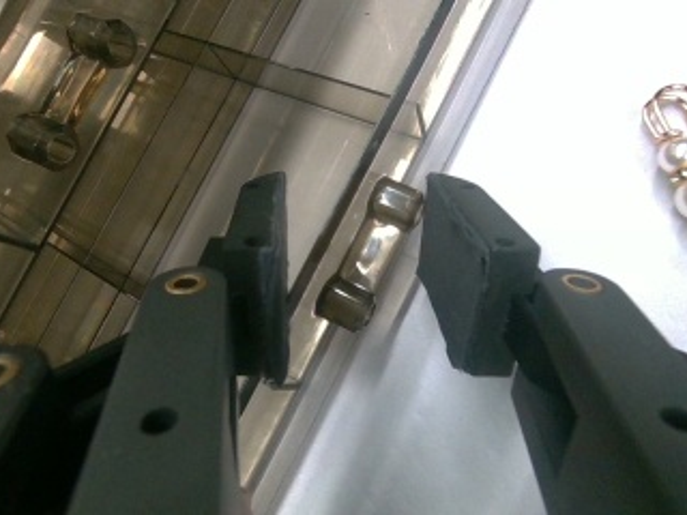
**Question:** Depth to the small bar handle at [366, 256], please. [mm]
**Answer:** 99

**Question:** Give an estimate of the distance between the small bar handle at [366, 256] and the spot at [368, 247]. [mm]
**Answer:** 2

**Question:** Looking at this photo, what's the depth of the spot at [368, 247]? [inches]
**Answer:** 3.9

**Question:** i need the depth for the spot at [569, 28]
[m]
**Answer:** 0.120

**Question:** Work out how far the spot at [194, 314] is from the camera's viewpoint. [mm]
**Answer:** 64

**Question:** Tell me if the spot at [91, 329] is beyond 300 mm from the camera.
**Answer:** no

